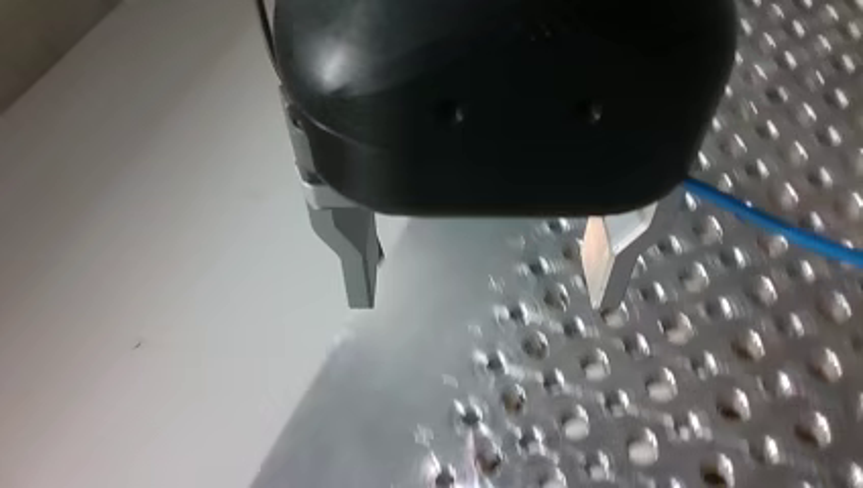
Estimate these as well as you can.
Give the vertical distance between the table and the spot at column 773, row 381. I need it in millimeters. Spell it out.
Zero millimetres

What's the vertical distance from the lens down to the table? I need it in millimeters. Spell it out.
One hundred eighty-six millimetres

